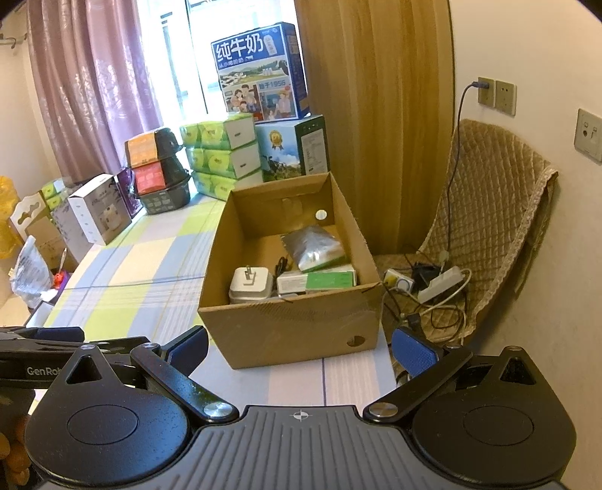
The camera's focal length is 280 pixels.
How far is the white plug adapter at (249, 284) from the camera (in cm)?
44.7
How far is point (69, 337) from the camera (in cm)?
18.3
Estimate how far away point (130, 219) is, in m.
0.82
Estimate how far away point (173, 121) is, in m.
1.59
